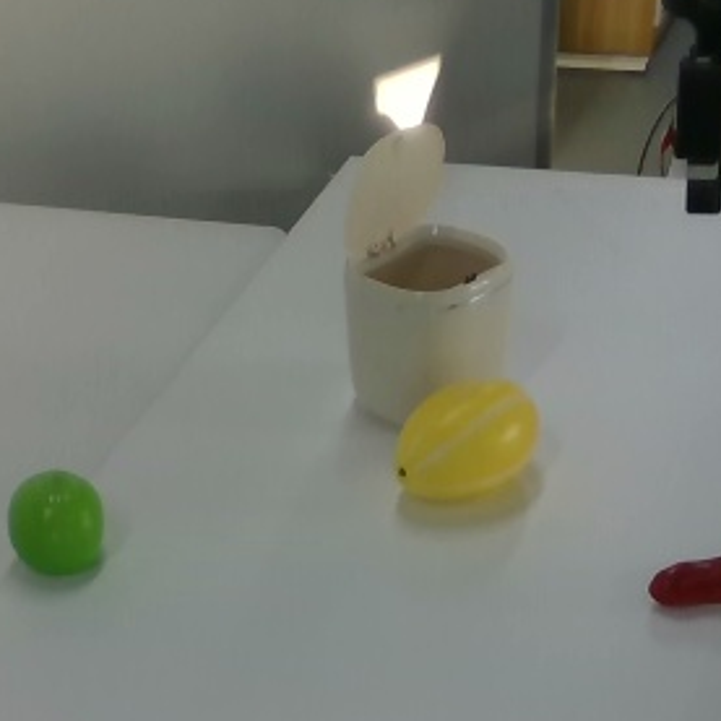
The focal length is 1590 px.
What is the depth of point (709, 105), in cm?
93.0
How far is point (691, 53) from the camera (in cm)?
96.7
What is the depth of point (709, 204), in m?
0.984
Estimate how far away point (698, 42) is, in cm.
94.3
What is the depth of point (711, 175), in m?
0.971
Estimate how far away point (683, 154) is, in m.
0.952
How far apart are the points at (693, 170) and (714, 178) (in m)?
0.014
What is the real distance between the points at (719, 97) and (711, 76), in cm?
1.3
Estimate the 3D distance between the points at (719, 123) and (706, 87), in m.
0.023
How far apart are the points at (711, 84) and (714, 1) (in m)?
0.049
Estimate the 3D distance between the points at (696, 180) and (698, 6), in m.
0.102
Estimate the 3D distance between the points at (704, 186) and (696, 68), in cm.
7.9
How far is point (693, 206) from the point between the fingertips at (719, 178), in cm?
5.5
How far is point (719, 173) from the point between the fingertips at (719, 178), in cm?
5.6
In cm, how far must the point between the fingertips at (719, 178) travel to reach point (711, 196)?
5.8
